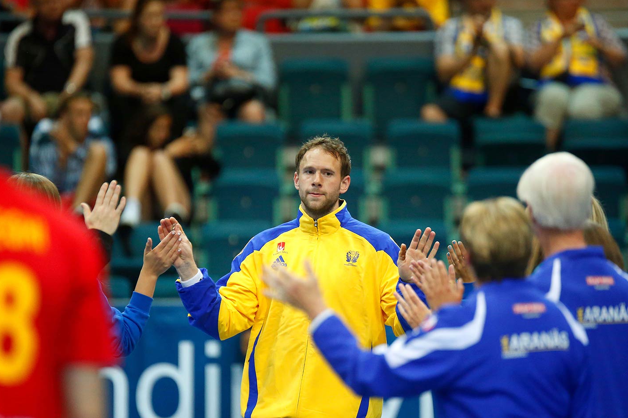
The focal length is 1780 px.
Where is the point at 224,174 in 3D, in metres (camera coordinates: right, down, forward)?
(-0.91, -0.36, 18.21)

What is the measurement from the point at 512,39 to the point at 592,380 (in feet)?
45.9

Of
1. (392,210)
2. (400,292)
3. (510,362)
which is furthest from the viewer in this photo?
(392,210)

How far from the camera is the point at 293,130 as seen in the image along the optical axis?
2086 centimetres

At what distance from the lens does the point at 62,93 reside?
1910 centimetres

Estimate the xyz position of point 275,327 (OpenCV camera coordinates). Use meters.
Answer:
(-0.20, 0.60, 8.96)

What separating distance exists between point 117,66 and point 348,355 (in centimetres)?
1351

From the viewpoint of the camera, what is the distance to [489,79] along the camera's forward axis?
19780 mm

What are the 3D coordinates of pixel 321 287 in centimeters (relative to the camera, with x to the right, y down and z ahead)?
(4, 40, 900)

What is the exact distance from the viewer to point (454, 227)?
18262 millimetres

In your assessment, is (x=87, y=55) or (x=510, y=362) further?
(x=87, y=55)

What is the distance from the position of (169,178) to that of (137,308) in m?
9.29

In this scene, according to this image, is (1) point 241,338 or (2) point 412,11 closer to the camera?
(1) point 241,338

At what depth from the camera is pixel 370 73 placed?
68.2 ft

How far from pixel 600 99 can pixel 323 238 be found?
1076cm

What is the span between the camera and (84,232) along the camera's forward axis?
4.69 meters

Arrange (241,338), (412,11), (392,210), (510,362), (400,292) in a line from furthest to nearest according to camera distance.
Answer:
(412,11) > (392,210) > (241,338) > (400,292) > (510,362)

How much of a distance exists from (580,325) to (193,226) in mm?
12156

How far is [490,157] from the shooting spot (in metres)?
19.0

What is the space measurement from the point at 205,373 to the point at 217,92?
6293 mm

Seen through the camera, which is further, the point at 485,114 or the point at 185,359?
the point at 485,114

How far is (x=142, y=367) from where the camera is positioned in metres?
13.8

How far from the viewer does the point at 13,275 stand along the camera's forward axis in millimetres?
4308
